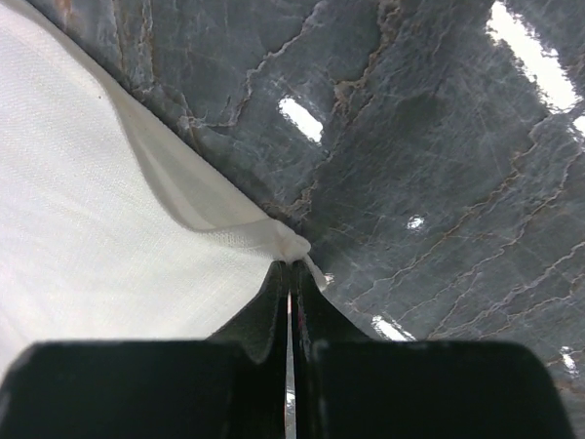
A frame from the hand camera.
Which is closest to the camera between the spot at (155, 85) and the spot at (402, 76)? spot at (402, 76)
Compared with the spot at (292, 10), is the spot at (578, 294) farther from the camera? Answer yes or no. Yes.
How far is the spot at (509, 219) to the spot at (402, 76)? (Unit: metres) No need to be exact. 0.06
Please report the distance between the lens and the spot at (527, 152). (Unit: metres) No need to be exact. 0.10
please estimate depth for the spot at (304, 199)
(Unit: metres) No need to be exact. 0.13
